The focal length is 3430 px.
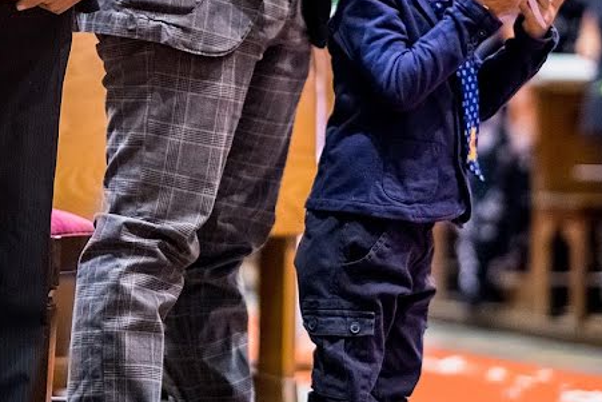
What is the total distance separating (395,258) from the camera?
5051 mm

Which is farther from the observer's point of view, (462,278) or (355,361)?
(462,278)

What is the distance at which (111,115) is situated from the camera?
512 cm

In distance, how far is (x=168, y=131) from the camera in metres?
4.98

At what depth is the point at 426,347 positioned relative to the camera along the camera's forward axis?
1248cm

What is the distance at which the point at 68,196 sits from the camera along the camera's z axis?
702cm

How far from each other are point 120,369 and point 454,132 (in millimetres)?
657

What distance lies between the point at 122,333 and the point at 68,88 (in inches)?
85.2

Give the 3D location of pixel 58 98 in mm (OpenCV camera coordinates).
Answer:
(-307, -130, 4327)

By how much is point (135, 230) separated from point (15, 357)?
2.33ft

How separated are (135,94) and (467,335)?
28.9 ft

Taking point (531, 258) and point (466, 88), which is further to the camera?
point (531, 258)

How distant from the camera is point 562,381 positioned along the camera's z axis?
1059cm

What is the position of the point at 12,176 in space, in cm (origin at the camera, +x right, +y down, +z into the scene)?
(-36, -3, 423)

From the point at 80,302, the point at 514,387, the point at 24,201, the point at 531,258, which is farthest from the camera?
the point at 531,258

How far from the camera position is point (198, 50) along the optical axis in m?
4.97

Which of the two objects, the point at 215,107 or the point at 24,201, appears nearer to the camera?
the point at 24,201

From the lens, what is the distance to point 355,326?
4.98 metres

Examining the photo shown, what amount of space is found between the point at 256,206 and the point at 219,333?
238mm

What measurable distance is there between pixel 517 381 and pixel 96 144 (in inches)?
147

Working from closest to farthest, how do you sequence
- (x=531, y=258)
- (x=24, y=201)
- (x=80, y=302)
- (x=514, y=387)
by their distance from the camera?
(x=24, y=201) < (x=80, y=302) < (x=514, y=387) < (x=531, y=258)

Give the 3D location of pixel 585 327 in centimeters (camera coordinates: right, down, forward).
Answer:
(110, 49, 1332)

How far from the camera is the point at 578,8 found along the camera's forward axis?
42.9 feet
